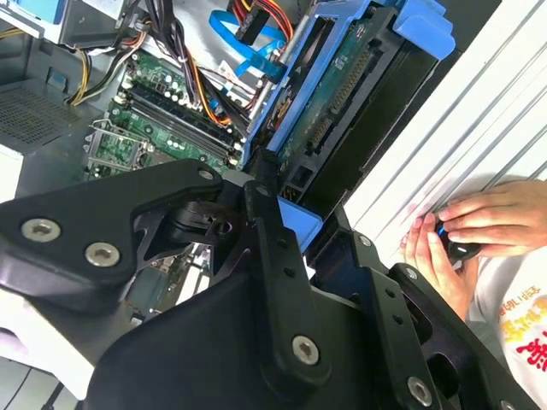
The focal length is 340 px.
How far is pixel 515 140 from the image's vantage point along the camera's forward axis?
1.413 ft

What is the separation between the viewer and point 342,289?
0.362 feet

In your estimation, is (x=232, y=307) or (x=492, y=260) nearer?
(x=232, y=307)

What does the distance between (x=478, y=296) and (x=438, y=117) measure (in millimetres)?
487

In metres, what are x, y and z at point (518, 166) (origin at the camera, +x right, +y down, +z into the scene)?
(0.330, -0.049, 0.448)

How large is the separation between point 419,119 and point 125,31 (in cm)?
34.3

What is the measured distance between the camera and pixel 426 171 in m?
0.455

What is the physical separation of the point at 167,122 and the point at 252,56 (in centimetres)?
22.3

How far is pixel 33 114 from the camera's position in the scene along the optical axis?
0.346 metres

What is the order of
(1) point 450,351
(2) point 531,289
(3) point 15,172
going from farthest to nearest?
(2) point 531,289 > (3) point 15,172 > (1) point 450,351

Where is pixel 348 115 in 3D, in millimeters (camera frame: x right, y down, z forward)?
(27, -30, 118)

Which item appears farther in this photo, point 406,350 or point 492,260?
point 492,260

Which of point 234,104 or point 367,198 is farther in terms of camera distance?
point 367,198

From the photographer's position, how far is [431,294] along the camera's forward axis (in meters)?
0.109

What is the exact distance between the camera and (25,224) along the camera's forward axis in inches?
2.46

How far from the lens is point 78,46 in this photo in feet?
0.855

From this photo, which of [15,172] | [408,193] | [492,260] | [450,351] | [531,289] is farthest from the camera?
[492,260]

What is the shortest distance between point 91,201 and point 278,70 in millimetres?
165

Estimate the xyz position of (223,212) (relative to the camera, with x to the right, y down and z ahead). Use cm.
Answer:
(-1.6, 0.3, 11.1)

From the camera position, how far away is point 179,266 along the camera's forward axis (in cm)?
48.4

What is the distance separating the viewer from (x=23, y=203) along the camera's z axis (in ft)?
0.217

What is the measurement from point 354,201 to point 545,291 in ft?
1.294

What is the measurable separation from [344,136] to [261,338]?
80 millimetres
